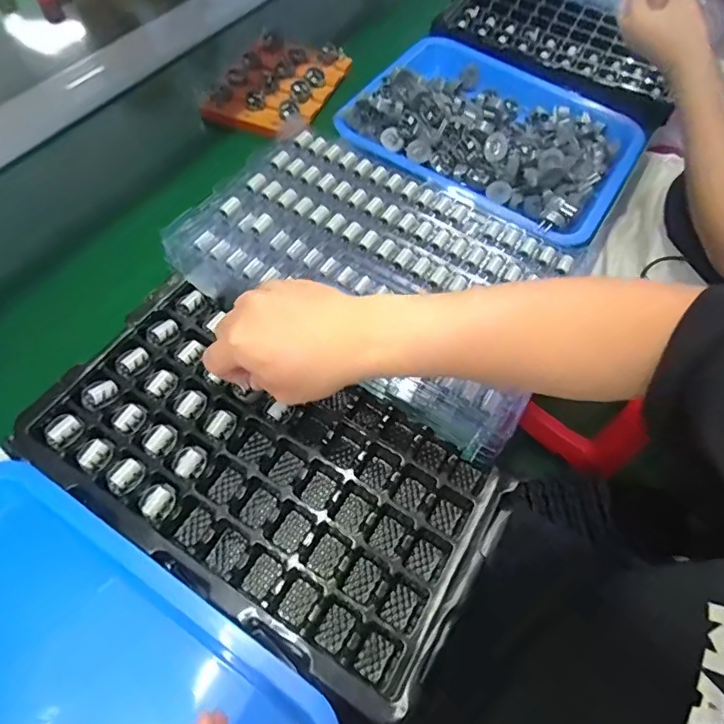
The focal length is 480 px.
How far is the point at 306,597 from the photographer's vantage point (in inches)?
14.42

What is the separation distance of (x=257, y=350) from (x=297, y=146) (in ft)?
1.05

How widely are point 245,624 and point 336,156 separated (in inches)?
18.00

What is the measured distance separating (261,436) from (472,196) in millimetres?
339

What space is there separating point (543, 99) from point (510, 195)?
0.20 m

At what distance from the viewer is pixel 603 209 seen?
1.785ft

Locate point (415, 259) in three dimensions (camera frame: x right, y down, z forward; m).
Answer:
(0.053, -0.102, 0.476)

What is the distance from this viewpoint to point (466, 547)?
36.1 cm

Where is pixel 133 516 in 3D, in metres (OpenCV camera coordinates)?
(-0.168, 0.114, 0.357)

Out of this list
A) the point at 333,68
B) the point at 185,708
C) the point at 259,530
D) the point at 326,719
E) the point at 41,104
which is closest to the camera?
the point at 326,719

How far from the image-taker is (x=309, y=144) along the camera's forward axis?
0.54 metres

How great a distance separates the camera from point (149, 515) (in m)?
0.36

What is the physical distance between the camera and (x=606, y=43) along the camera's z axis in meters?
0.71

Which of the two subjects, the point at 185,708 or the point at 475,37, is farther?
the point at 475,37

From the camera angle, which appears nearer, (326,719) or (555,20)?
(326,719)

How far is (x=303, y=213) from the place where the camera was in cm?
49.2

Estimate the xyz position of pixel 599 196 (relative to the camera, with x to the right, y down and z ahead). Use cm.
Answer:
(28.2, -19.6, 57.2)

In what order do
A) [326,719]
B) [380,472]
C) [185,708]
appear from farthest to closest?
[185,708] → [380,472] → [326,719]

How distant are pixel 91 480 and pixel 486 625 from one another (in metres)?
0.35

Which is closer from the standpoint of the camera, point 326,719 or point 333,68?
point 326,719

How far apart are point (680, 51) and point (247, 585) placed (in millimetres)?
686

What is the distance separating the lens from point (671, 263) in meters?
0.69

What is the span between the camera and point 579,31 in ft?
2.42
